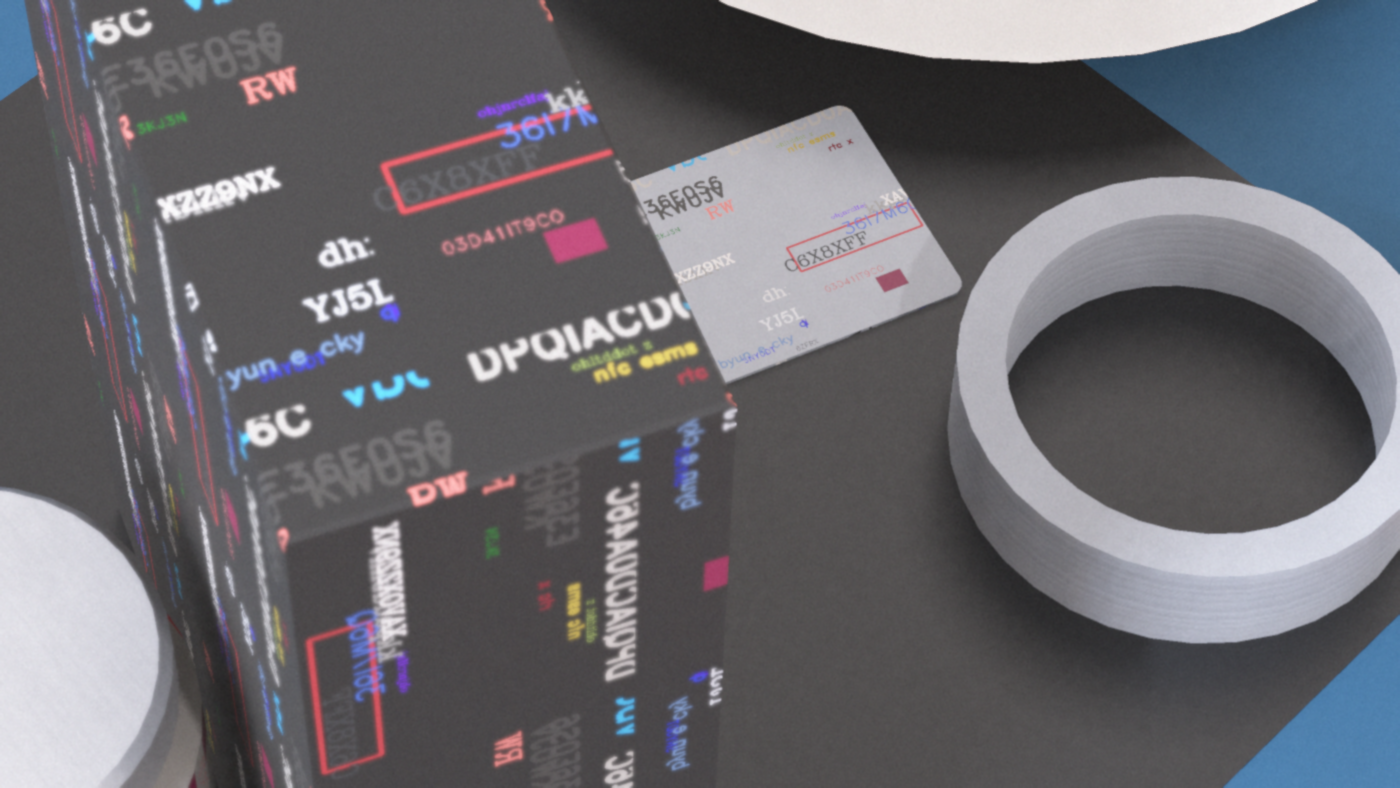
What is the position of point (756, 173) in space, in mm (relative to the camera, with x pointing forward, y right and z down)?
(799, 12, -46)

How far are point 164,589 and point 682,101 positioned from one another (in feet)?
0.57

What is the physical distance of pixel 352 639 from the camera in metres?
0.52

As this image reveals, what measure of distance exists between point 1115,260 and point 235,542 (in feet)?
0.89

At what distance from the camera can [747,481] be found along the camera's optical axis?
2.482ft

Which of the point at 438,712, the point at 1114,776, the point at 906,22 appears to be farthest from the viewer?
the point at 906,22

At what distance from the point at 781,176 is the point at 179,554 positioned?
0.20 meters

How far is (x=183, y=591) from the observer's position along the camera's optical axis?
66.3 cm

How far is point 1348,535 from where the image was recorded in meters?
0.72

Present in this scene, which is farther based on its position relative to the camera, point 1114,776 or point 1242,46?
point 1242,46

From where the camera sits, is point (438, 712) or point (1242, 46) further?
point (1242, 46)

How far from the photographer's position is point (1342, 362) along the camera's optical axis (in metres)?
0.78

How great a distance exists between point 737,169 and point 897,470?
81 mm

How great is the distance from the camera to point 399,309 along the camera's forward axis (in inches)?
20.47

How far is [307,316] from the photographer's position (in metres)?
0.52

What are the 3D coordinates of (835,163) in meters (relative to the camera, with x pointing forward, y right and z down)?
(0.801, 0.028, -0.048)

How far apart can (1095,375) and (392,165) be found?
10.63 inches

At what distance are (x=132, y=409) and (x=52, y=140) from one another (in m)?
0.05

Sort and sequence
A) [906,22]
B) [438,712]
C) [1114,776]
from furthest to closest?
[906,22]
[1114,776]
[438,712]

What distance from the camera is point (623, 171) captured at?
0.54 metres

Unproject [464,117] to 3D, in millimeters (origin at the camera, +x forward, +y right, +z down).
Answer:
(539, -33, -39)

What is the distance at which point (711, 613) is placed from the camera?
1.820 ft

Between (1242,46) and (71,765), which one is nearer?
(71,765)
